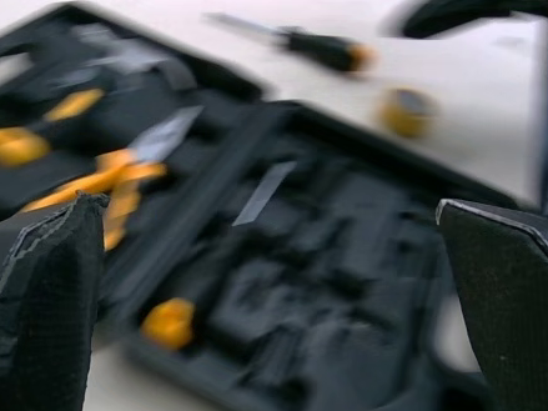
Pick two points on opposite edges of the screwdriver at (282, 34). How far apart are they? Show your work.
Real size ≈ 14.7 cm
Endpoints: (215, 12), (367, 63)
Size in pixels = √((367 - 215)² + (63 - 12)²) = 160 px
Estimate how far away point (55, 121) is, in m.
0.298
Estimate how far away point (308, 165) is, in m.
0.323
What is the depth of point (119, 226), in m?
0.267
